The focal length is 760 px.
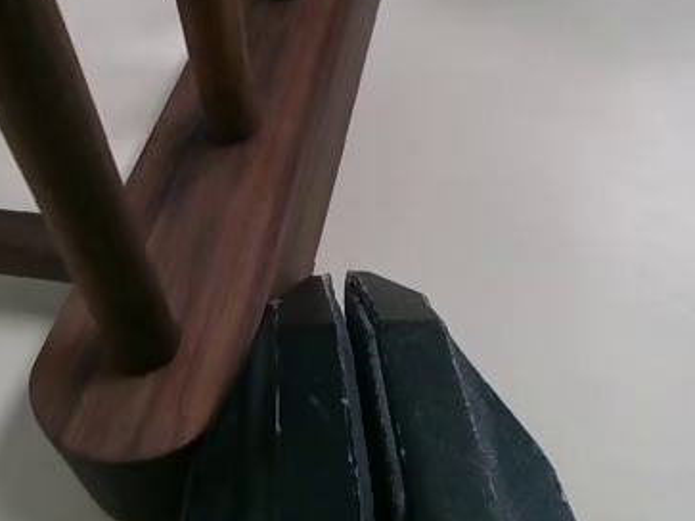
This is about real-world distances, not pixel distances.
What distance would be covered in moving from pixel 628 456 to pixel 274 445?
0.054m

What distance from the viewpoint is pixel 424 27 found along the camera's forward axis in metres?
0.162

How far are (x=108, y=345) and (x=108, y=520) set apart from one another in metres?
0.028

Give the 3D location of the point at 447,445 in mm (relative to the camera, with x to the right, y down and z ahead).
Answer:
(8, 16, 66)

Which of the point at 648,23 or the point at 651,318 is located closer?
the point at 651,318

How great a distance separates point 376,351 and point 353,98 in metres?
0.077

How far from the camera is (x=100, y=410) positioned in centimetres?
8.1

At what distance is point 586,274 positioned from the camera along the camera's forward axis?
4.66 inches

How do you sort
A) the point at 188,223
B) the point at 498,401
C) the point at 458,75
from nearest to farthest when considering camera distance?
the point at 498,401 → the point at 188,223 → the point at 458,75

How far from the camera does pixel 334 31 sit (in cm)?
12.6

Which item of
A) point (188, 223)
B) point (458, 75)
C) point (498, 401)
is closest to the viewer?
point (498, 401)

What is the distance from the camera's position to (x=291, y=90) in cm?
11.5

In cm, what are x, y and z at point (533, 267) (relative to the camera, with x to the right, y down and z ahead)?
(2.8, 0.1, 12.0)

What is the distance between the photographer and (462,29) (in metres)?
0.161

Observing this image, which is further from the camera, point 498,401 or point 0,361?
point 0,361

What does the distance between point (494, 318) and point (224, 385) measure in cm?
4.8

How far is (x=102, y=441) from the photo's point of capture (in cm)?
7.8

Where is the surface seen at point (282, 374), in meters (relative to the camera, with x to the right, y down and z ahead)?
(-0.007, 0.011, 0.075)

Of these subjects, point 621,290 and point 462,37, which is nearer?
point 621,290

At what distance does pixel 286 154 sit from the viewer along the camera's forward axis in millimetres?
106

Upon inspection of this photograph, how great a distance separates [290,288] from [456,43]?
0.083 metres

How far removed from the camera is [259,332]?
3.40 inches
